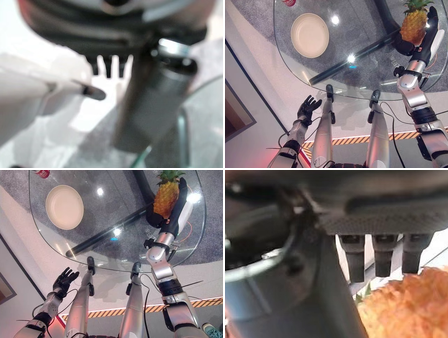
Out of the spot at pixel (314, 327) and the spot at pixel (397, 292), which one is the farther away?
the spot at pixel (397, 292)
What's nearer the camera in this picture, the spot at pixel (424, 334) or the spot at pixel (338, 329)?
the spot at pixel (338, 329)
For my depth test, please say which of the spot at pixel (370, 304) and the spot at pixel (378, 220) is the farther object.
the spot at pixel (370, 304)
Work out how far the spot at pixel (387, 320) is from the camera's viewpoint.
0.115 m
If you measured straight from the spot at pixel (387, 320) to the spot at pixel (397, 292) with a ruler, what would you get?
0.017 m
